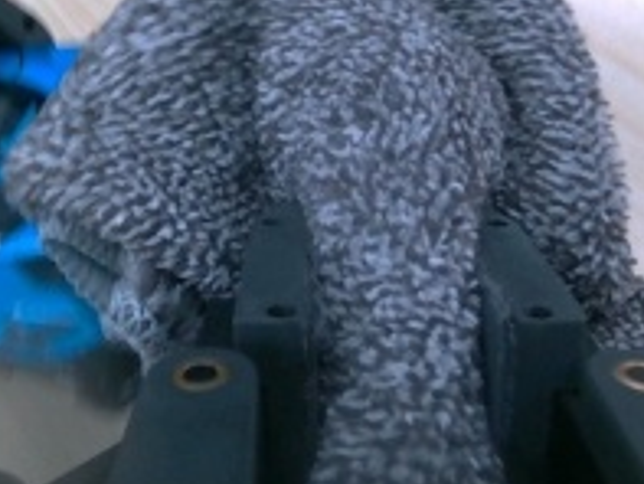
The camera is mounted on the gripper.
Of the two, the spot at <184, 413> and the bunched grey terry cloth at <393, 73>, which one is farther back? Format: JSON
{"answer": "bunched grey terry cloth at <393, 73>"}

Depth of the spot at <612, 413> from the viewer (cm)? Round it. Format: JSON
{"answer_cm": 6}

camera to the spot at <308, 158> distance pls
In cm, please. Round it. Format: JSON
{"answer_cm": 9}

